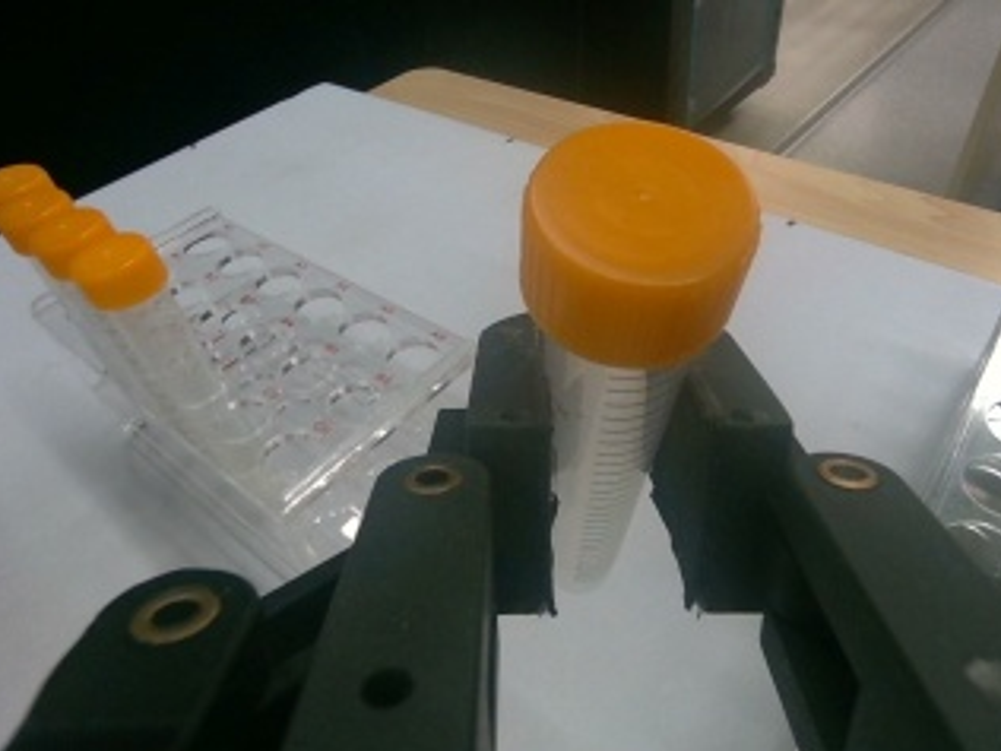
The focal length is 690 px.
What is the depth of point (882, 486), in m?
0.072
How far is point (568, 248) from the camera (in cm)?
6.0
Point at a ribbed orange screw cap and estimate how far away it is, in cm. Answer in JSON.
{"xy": [641, 213], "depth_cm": 6.0}
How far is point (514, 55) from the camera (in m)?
1.409
